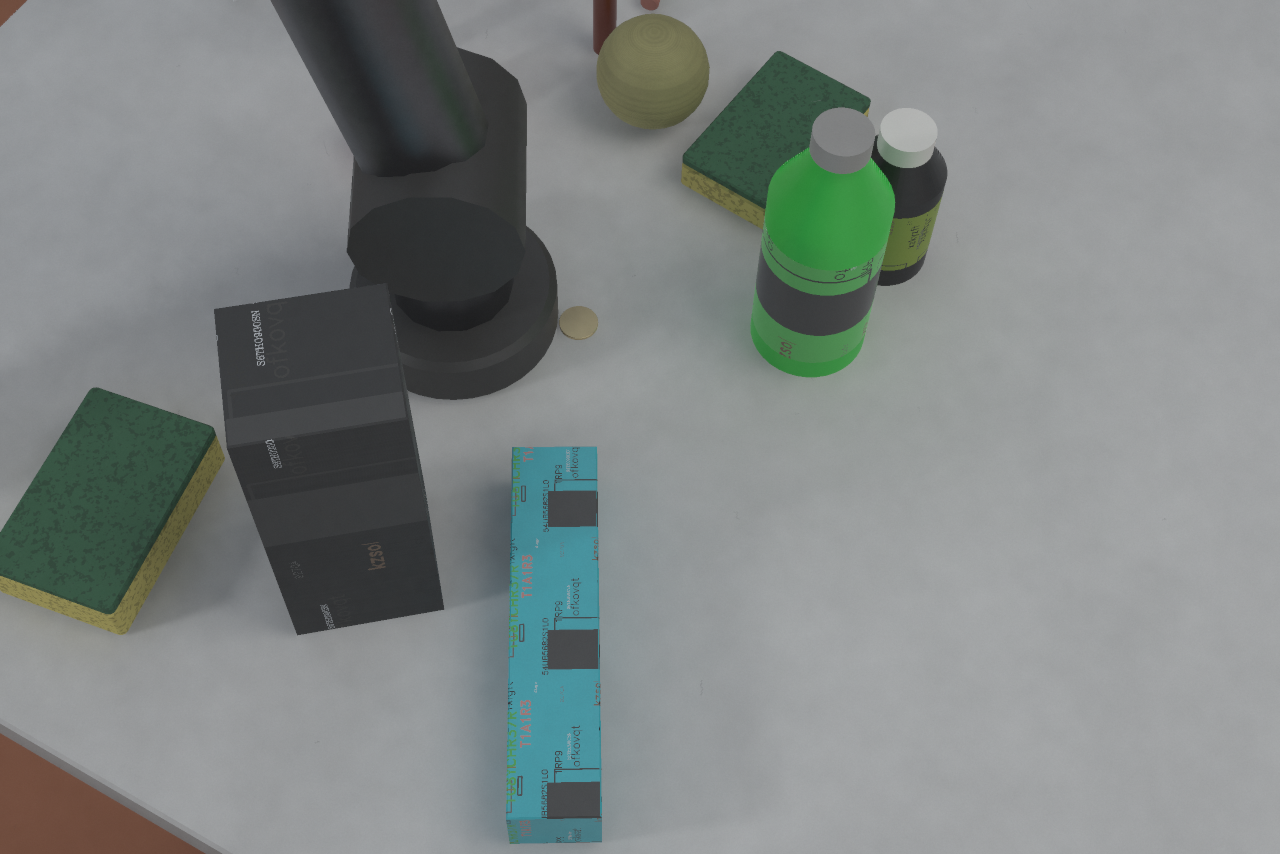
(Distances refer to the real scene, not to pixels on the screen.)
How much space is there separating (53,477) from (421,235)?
0.755 ft

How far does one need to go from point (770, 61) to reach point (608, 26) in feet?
0.330

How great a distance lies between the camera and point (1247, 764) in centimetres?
83.7

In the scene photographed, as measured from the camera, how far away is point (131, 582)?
84.5 centimetres

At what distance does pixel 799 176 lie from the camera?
0.838 m

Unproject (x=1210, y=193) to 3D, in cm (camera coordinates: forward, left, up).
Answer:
(101.6, -33.7, 13.8)

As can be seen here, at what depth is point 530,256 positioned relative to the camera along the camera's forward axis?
94.0 cm

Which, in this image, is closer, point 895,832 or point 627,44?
point 895,832

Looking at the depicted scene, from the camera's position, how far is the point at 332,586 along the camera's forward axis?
82.3 centimetres

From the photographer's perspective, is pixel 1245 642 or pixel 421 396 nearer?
pixel 1245 642

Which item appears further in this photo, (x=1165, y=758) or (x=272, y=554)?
(x=1165, y=758)

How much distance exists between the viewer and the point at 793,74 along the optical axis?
40.28 inches

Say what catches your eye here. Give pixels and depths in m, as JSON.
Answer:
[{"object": "sponge", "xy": [107, 510], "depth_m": 0.860}, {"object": "box", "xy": [554, 648], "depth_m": 0.820}]

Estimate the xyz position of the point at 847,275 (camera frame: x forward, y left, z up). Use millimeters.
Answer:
(865, -104, 76)

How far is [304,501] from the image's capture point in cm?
74.8

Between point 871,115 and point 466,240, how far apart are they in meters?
0.328

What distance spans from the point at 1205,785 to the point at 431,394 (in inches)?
17.33

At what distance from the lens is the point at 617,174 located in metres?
1.015
